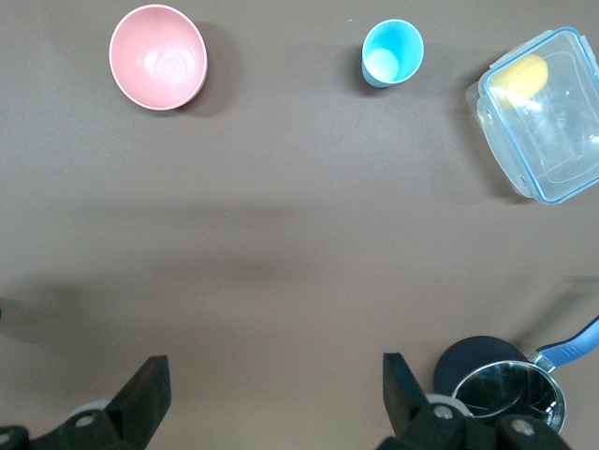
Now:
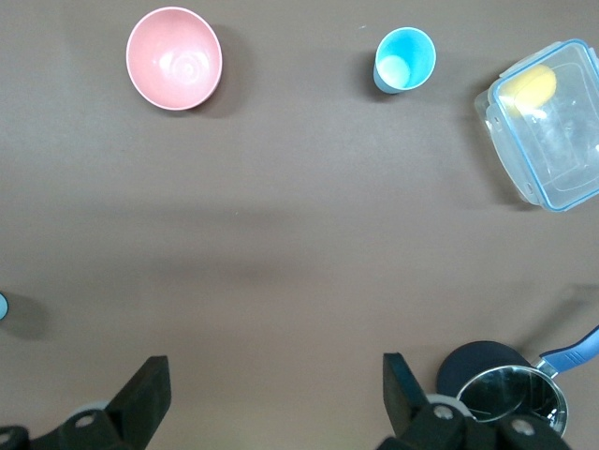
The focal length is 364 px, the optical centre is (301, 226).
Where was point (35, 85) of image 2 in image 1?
[19, 88]
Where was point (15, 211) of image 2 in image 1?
[4, 216]
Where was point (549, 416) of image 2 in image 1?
[548, 410]
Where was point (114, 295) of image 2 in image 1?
[107, 298]
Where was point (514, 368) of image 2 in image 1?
[510, 364]
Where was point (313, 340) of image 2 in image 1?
[308, 339]
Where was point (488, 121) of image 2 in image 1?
[479, 113]
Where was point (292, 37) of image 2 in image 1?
[278, 33]
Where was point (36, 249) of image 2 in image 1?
[27, 254]
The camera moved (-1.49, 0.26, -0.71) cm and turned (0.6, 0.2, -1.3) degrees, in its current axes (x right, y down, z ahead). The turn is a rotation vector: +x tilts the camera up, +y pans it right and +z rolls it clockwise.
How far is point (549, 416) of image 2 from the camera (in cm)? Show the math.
Same point in image 1: (548, 410)
Lens distortion: small
Without the rotation = (548, 410) rotated by (-0.6, -0.2, 1.3) degrees = (543, 420)
Parallax in x = 543 - 549 = -6 px, too small to triangulate
Depth: about 54.3 cm
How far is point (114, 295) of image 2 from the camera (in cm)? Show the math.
Same point in image 1: (107, 298)
Lens distortion: small
Without the rotation = (107, 298) rotated by (-0.6, -0.2, 1.3) degrees = (103, 298)
Parallax in x = 103 - 114 = -11 px
Pixels from centre = 103 - 301 = -198 px
Depth = (focal length * move right - pixels from centre * move ahead) / parallax = (364 * (-1.49) - (-198) * (-0.71)) / (-11) = (-542.36 - 140.58) / (-11) = -682.94 / (-11) = 62.1 cm
